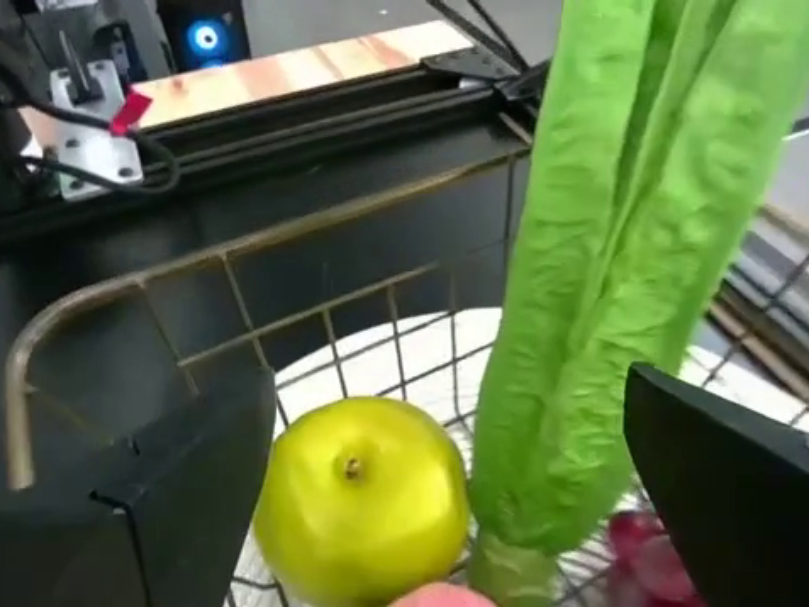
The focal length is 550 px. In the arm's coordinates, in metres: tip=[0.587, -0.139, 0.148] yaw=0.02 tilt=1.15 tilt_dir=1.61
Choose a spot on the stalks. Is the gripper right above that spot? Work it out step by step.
Stalks: at (635, 255)
Where the gripper would land: (451, 555)
Offset right in the image ≈ 0.054 m
Offset up in the image ≈ 0.058 m
Image right, in the arm's axes = (cos(yaw), sin(yaw)) = (cos(0.02), sin(0.02)) = (1.000, 0.020)
Image up, in the arm's axes = (-sin(yaw), cos(yaw)) = (-0.020, 1.000)
Move = offset right * image right + offset up * image up = 0.054 * (1.000, 0.020) + 0.058 * (-0.020, 1.000) = (0.053, 0.059) m
Target = tip + move = (0.587, -0.139) + (0.053, 0.059) = (0.640, -0.080) m
Distance to move = sqrt(0.053^2 + 0.059^2) = 0.079 m
Lined up (within 0.02 m)? 0.079 >= 0.02, so no
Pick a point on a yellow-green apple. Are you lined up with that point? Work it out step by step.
Yellow-green apple: at (362, 497)
Where the gripper would land: (451, 555)
Offset right in the image ≈ -0.027 m
Offset up in the image ≈ 0.014 m
Image right, in the arm's axes = (cos(yaw), sin(yaw)) = (cos(0.02), sin(0.02)) = (1.000, 0.020)
Image up, in the arm's axes = (-sin(yaw), cos(yaw)) = (-0.020, 1.000)
Move = offset right * image right + offset up * image up = -0.027 * (1.000, 0.020) + 0.014 * (-0.020, 1.000) = (-0.027, 0.013) m
Target = tip + move = (0.587, -0.139) + (-0.027, 0.013) = (0.560, -0.126) m
Distance to move = sqrt((-0.027)^2 + 0.013^2) = 0.030 m
Lined up (within 0.02 m)? 0.030 >= 0.02, so no
